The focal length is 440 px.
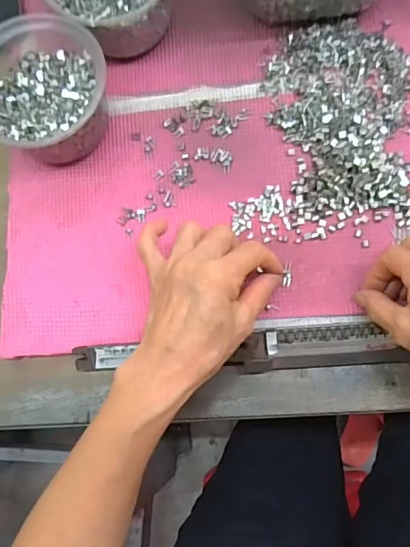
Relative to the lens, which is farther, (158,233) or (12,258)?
(12,258)

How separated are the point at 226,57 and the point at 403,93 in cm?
16.6

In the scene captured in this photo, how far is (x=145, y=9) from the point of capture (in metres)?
0.412

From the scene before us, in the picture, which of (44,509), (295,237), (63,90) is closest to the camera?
(44,509)

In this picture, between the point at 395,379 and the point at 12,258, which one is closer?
the point at 395,379

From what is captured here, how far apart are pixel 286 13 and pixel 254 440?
1.476 ft

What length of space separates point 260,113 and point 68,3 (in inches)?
7.13

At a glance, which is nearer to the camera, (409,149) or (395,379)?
(395,379)

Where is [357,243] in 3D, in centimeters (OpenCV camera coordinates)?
(12.9, -2.4, 37.1)

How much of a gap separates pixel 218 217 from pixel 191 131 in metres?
0.087

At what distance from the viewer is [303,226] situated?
380 mm

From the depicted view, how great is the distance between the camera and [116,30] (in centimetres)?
41.7

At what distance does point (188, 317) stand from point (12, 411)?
7.91 inches

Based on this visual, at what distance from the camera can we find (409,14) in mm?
427

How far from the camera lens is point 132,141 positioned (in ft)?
1.422

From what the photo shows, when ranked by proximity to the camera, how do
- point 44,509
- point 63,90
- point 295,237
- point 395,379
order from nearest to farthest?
point 44,509 → point 395,379 → point 295,237 → point 63,90

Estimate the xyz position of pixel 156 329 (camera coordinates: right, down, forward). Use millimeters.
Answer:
(-33, 40, 306)

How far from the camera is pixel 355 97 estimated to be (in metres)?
0.408

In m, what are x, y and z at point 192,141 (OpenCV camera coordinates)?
(-0.009, -0.115, 0.422)

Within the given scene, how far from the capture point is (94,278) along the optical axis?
395 mm

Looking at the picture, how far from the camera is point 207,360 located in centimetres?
29.3

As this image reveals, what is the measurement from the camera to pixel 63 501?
289 mm

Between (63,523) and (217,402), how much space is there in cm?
14.3
